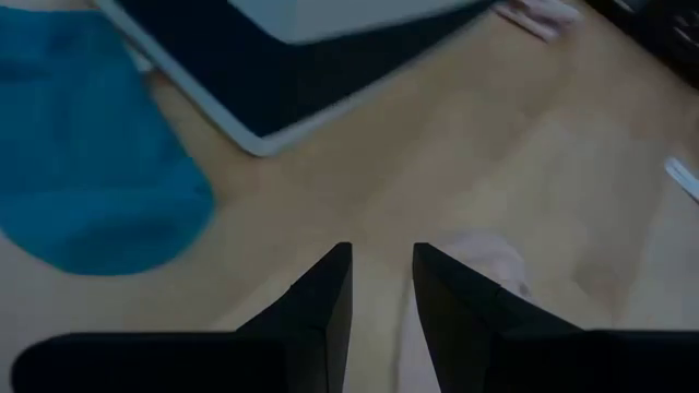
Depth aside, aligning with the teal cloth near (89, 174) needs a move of 0.138 m left and 0.009 m up.
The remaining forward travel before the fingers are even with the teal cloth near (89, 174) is 0.066 m.
